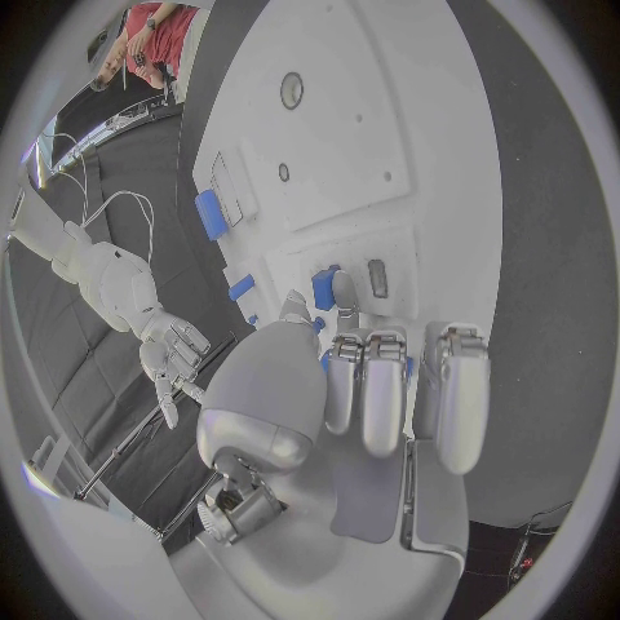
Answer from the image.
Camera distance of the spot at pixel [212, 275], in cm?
47.1 cm
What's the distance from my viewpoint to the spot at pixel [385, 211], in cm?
9.6 cm
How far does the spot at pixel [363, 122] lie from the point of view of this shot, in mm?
72 mm
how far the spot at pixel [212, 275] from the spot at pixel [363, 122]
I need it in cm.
51.3 cm
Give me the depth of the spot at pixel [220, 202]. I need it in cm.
21.3 cm
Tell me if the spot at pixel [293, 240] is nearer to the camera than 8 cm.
no
